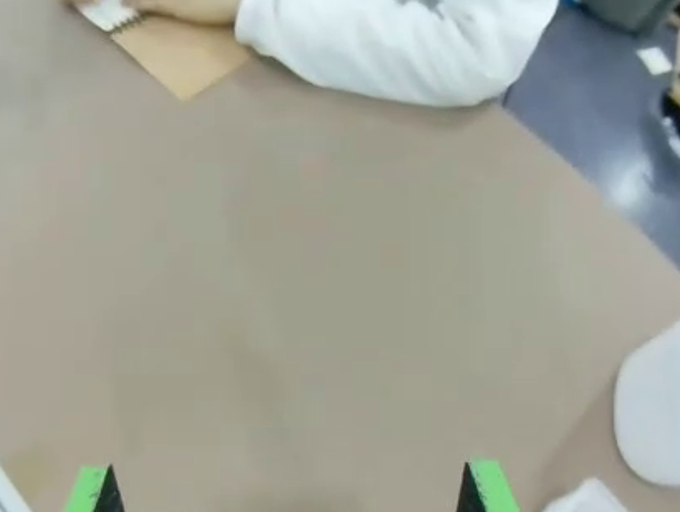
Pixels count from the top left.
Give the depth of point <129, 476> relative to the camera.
about 43.3 centimeters

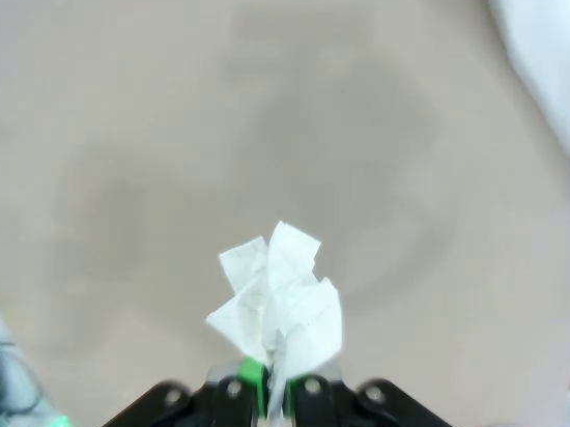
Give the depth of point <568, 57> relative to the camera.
about 17.4 centimeters

